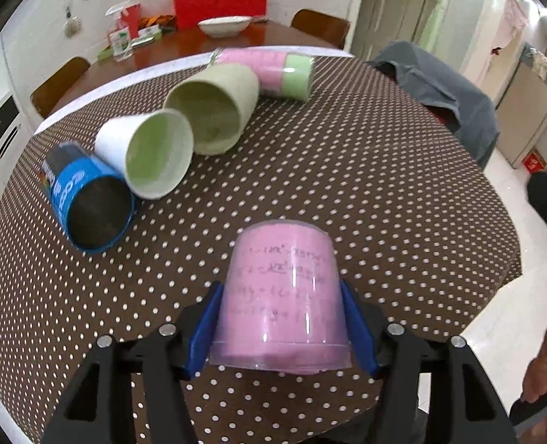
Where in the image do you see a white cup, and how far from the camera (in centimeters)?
[148,153], 17.0 centimeters

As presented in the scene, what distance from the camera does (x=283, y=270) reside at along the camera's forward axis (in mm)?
92

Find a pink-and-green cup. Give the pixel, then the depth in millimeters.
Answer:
[274, 74], 234 millimeters

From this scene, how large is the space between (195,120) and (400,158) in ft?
0.764

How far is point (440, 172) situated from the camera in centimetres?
23.1

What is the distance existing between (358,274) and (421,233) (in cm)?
8.3

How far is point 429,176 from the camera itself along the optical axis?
0.744 feet

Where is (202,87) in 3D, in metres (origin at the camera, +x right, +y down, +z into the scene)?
(-0.066, -0.126, 0.178)

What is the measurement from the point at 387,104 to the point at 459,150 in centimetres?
14.6

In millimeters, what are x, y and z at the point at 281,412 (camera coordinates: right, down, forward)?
(4, 119, 106)

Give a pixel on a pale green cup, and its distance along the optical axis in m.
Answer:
(215, 105), 0.200 m

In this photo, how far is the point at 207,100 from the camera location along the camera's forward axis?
194 mm

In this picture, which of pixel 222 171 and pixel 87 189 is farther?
pixel 222 171

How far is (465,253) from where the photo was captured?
172 millimetres

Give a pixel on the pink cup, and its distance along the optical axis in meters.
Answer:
(281, 298), 0.085 meters

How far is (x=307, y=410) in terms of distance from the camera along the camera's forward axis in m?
0.106

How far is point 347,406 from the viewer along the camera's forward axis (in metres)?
0.107

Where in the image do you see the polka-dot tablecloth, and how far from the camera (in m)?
(352, 186), 0.205 m

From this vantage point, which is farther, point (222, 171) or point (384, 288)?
point (222, 171)

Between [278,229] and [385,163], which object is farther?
[385,163]

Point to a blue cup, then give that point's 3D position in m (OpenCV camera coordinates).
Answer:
(89, 205), at (-0.143, -0.014, 0.133)

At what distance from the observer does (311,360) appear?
0.240 feet

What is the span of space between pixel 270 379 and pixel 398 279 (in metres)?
0.121
